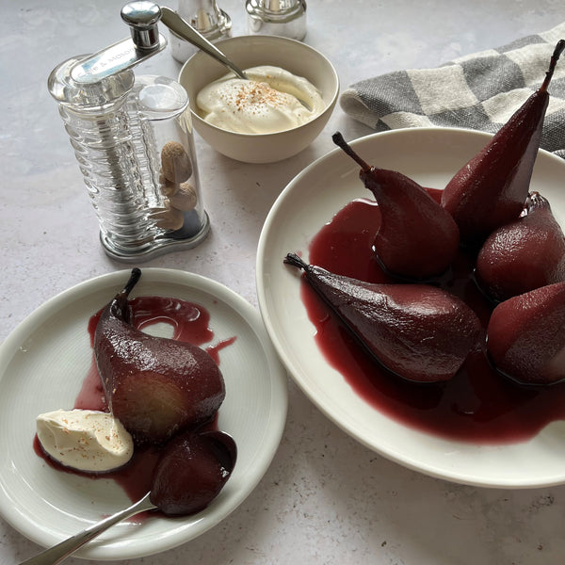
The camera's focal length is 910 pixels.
Tell me if the poached pear at (399, 323) is wider than 8 cm. (yes/no)
=> No.
Please tell me the depth of the silver spoon at (196, 39) as seen from the camera. I need it in cm.
=> 66.6 cm.
Check whether the width of the white ceramic bowl at (250, 58) is under 20 cm. (yes/no)
=> Yes.
If I'm looking through this camera, how far away is the white ceramic bowl at (250, 58)? I need it in cm.
=> 72.5 cm.
how far away is the poached pear at (399, 323) from the camera in this shot
I need it in cm.
=> 52.9 cm.
Actual length of the poached pear at (399, 323), please. I need it in cm.
=> 12.0 cm.
